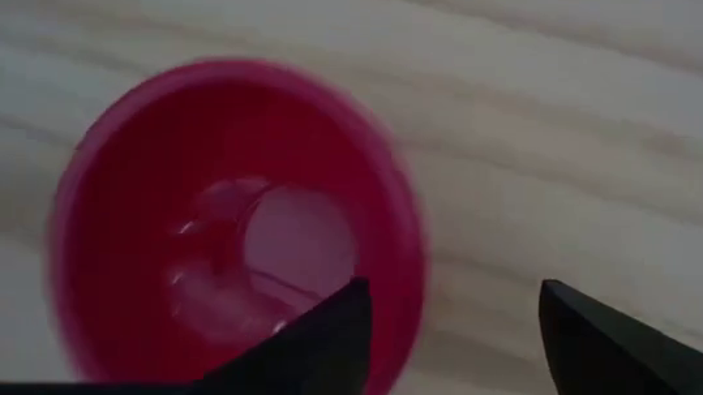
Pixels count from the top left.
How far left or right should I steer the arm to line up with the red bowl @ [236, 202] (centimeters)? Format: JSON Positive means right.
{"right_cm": -7.6}
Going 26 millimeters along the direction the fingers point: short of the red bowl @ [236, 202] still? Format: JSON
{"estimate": true}
